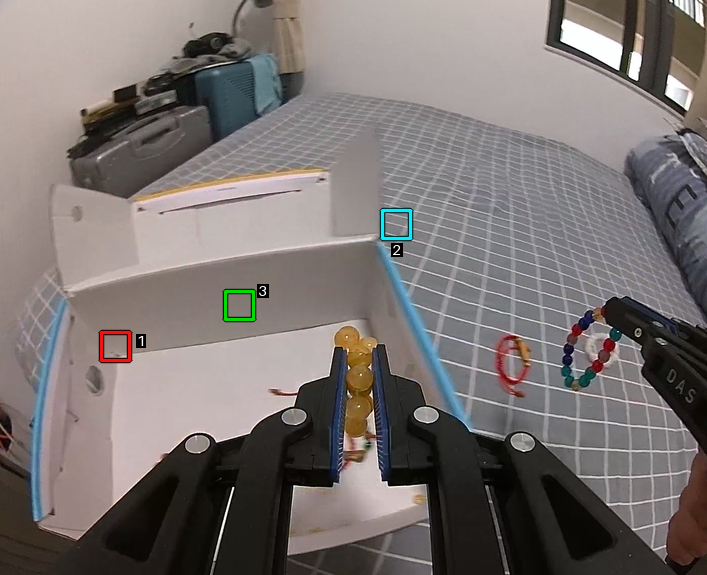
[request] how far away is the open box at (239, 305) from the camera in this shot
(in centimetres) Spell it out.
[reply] thirty centimetres
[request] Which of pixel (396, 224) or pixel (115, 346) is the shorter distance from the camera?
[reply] pixel (115, 346)
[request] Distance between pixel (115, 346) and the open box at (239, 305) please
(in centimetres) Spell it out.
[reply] eighteen centimetres
